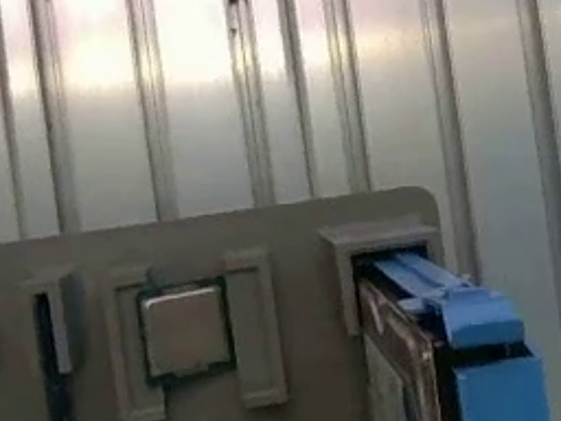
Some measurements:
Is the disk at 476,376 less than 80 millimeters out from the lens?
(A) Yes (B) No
B
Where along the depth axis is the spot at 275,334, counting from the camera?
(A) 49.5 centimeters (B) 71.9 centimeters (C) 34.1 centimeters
C
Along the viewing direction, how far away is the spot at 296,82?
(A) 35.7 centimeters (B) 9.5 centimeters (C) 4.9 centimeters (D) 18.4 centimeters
A
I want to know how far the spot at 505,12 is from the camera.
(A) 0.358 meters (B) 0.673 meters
A
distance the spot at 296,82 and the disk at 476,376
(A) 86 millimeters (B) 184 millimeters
B
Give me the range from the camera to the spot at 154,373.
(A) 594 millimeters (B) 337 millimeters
B
